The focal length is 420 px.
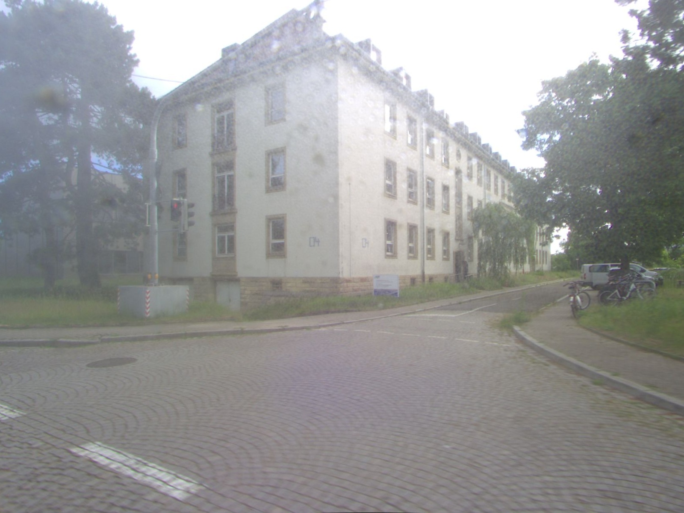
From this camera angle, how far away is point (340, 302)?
16.9m

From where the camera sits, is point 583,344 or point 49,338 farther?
point 49,338

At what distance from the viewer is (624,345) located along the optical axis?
7.71 metres

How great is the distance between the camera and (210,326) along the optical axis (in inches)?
461

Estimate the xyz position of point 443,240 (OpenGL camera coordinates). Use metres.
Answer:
(7.66, 1.14, -31.40)

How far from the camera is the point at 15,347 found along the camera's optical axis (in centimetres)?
956

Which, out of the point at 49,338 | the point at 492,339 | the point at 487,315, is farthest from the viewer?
the point at 487,315

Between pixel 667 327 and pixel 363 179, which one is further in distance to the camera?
pixel 363 179

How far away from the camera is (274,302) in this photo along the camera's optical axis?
23.0m

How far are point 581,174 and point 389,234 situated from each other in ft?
55.2

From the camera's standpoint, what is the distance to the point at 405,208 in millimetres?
26384

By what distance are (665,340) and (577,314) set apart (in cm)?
492

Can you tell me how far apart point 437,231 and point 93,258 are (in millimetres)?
21589

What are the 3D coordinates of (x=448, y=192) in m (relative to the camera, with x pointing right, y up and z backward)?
(8.39, 4.87, -32.66)

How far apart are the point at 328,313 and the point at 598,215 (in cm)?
1633

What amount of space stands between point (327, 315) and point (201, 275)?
46.2ft

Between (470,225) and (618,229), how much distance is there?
1671 cm

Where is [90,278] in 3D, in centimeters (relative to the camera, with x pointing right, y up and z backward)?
(-1539, -128, -2677)

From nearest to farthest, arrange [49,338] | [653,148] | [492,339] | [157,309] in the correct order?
[653,148]
[492,339]
[49,338]
[157,309]

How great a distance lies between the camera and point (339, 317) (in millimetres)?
14121

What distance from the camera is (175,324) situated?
12123 mm

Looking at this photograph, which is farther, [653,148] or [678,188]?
[678,188]

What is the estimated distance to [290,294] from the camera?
22.3 meters
